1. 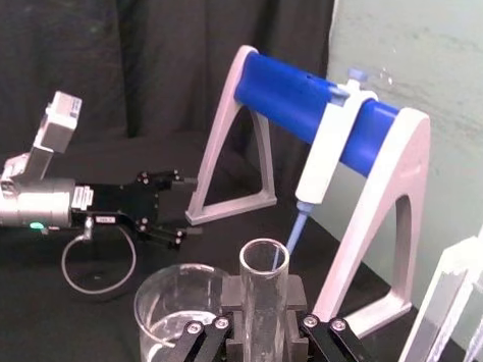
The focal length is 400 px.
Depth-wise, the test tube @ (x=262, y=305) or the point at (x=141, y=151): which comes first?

test tube @ (x=262, y=305)

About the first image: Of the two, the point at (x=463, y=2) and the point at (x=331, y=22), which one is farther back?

point at (x=331, y=22)

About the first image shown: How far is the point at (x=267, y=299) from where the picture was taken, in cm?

13.6

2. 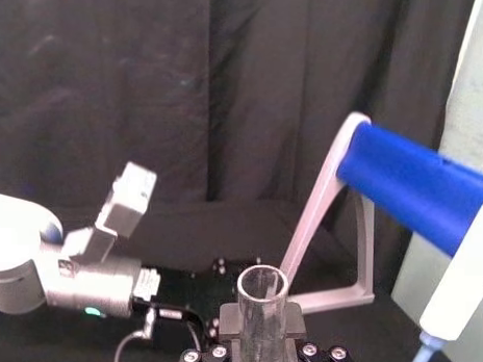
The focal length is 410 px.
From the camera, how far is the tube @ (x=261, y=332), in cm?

13.4

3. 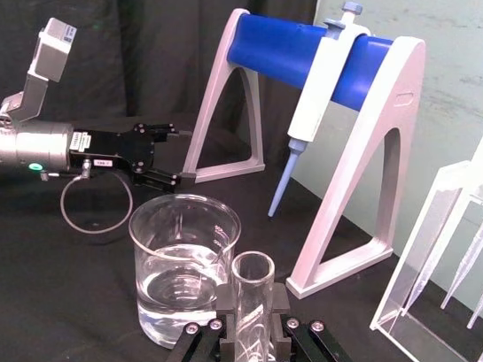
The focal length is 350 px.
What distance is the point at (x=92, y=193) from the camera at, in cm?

52.7

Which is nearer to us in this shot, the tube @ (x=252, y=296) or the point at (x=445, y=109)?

tube @ (x=252, y=296)

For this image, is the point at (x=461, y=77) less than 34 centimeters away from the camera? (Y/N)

N

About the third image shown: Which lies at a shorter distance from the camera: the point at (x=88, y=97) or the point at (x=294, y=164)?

point at (x=294, y=164)

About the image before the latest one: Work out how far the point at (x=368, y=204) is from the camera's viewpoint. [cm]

52.3

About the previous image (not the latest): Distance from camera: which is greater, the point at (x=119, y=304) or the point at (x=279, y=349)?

point at (x=119, y=304)

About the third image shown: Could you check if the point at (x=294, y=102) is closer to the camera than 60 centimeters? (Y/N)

N

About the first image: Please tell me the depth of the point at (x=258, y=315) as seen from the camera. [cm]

13.9

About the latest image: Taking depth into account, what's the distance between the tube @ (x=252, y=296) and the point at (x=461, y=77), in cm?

69.3

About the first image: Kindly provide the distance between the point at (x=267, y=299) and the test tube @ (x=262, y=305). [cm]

0.3

